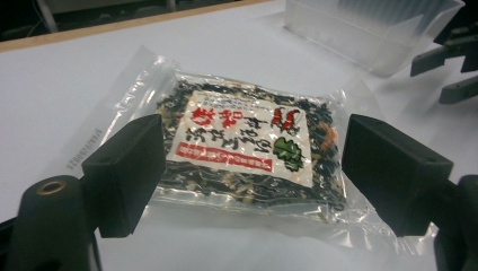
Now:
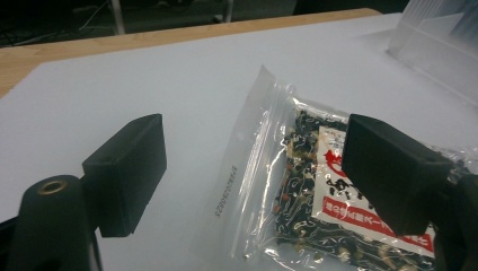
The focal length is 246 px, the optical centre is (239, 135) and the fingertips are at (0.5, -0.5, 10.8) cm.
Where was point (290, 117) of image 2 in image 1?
[168, 86]
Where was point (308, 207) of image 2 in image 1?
[164, 153]
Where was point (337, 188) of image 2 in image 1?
[194, 134]
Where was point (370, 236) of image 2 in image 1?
[216, 167]
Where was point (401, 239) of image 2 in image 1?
[245, 166]
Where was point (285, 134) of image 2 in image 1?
[159, 100]
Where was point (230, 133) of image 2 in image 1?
[96, 105]
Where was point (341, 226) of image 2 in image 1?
[190, 163]
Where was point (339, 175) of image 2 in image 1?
[201, 125]
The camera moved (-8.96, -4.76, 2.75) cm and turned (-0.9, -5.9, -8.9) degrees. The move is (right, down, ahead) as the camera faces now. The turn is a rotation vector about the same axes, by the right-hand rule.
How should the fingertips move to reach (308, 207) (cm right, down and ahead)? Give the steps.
In image 1: (164, 153)
Lens distortion: small
Without the rotation = (164, 153) rotated by (0.9, 5.9, 8.9) degrees = (189, 139)
Shift in x = 189 - 308 = -119 px
Pixels from centre = 189 - 239 = -50 px
Depth = (focal length * move right - pixels from centre * move ahead) / shift = (246 * (-8.96) - (-50) * 2.75) / (-119) = (-2204.16 - (-137.5)) / (-119) = -2066.66 / (-119) = 17.4 cm
Right of the camera = (x - centre x) * depth / focal length = (308 - 239) * 17.4 / 246 = 4.9 cm
Down from the camera = (y - centre y) * depth / focal length = (207 - 135) * 17.4 / 246 = 5.1 cm
From the fingertips = (right, down, depth) - fingertips = (4.9, 5.1, 17.4) - (0.5, -0.5, 10.8) = (4.4, 5.6, 6.6) cm
Would closing now pinch that exact spot? no
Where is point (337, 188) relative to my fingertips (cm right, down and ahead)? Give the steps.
In image 1: (194, 134)
Lens distortion: small
Without the rotation = (194, 134) rotated by (0.9, 5.9, 8.9) degrees = (221, 125)
Shift in x = 221 - 337 = -116 px
Pixels from centre = 221 - 239 = -18 px
Depth = (focal length * move right - pixels from centre * move ahead) / shift = (246 * (-8.96) - (-18) * 2.75) / (-116) = (-2204.16 - (-49.5)) / (-116) = -2154.66 / (-116) = 18.6 cm
Right of the camera = (x - centre x) * depth / focal length = (337 - 239) * 18.6 / 246 = 7.4 cm
Down from the camera = (y - centre y) * depth / focal length = (188 - 135) * 18.6 / 246 = 4.0 cm
From the fingertips = (right, down, depth) - fingertips = (7.4, 4.0, 18.6) - (0.5, -0.5, 10.8) = (6.9, 4.5, 7.8) cm
Would closing now pinch that exact spot? no
